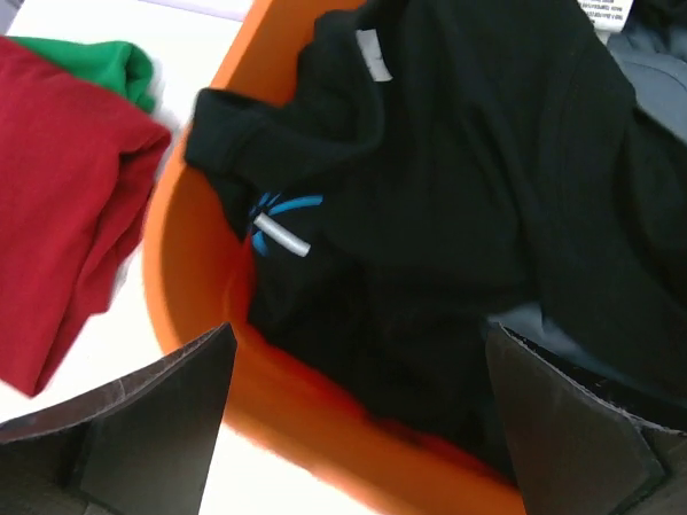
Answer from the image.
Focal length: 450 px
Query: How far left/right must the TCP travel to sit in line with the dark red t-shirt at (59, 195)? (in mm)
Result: Left by 221 millimetres.
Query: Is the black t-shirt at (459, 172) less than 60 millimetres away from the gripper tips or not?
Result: No.
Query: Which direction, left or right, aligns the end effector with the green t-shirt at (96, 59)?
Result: Left.
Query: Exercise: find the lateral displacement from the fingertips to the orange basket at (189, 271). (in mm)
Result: Left by 67 millimetres.
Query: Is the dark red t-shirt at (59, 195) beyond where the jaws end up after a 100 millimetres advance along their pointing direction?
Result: Yes.
